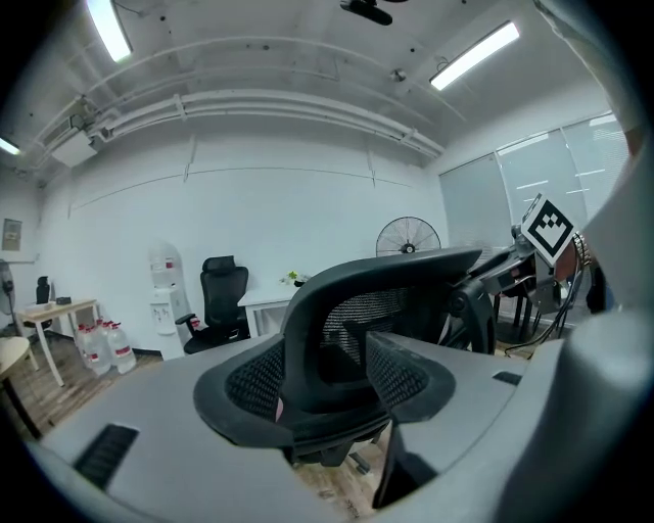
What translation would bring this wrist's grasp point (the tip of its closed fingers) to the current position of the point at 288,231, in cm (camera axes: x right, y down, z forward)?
(-49.3, -38.7, 173.2)

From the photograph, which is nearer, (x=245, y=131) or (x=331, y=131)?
(x=245, y=131)

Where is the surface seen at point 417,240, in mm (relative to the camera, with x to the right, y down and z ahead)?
(1161, -237, 1858)

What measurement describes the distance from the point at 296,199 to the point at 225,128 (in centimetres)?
157.1

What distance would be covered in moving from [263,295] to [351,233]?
139.7cm

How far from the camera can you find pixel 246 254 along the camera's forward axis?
5.467 ft

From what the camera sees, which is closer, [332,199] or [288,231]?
[288,231]

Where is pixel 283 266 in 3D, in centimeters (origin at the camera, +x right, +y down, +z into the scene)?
(-53.5, 8.9, 180.5)

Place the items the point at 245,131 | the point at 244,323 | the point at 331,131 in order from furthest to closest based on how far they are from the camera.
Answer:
the point at 331,131, the point at 245,131, the point at 244,323

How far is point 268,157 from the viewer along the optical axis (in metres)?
1.78

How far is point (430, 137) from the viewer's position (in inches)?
98.84

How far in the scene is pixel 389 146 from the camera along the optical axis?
8.392 feet

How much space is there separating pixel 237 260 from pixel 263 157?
4.544 ft

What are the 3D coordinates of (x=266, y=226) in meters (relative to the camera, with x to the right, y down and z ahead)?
(-0.740, -0.386, 1.750)

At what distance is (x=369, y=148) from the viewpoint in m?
2.37

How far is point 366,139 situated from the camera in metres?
2.37

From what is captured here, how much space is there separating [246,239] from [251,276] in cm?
43.1

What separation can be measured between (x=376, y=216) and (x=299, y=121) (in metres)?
1.96

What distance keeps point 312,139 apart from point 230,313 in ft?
8.49

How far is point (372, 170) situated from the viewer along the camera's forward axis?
7.705ft

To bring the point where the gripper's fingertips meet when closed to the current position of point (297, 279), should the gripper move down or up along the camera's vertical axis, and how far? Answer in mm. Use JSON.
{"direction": "down", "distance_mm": 183}

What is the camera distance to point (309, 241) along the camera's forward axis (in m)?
1.93

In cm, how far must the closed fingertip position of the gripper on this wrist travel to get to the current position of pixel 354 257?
206.3

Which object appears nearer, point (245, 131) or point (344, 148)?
point (245, 131)

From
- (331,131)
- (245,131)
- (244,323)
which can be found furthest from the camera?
(331,131)

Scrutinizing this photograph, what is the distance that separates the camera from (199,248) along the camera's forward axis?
4.878 ft

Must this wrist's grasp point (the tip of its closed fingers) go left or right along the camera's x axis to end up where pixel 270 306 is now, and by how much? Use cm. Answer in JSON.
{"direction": "left", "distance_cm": 48.4}
